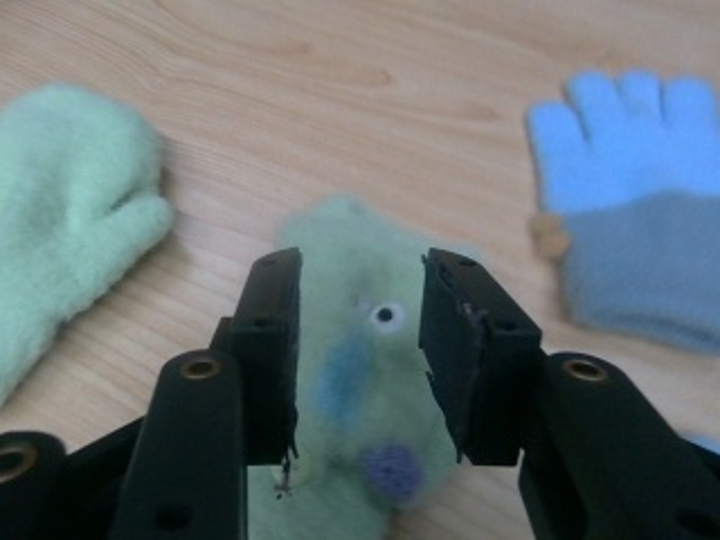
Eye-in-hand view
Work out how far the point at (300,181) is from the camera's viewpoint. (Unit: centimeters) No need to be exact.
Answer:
19cm
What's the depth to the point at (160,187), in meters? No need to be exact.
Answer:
0.18m
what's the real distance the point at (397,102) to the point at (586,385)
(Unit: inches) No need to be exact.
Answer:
7in
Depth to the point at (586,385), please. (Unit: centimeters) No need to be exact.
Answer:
7cm
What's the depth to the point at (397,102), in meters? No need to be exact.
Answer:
0.22m
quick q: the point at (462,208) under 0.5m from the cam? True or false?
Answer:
true
